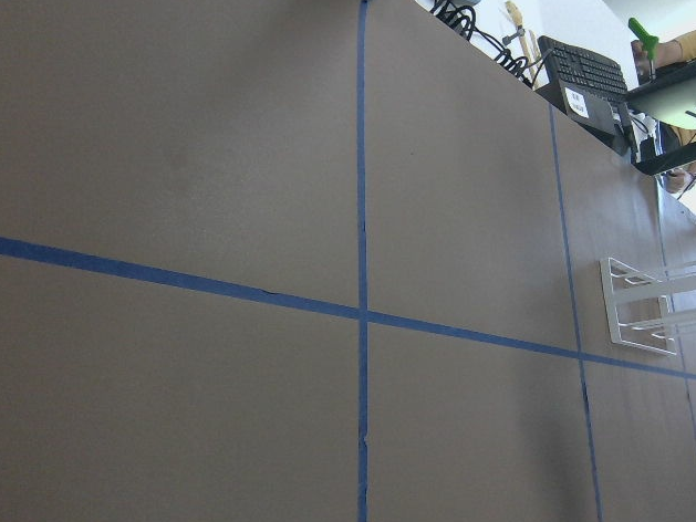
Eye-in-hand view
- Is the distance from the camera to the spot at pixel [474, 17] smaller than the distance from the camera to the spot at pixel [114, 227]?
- no
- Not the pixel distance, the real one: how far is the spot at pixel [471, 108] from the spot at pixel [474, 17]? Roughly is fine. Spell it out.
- twenty-one centimetres
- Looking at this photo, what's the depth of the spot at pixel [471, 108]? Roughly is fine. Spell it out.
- sixty-six centimetres
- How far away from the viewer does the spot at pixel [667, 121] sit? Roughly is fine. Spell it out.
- one hundred thirteen centimetres
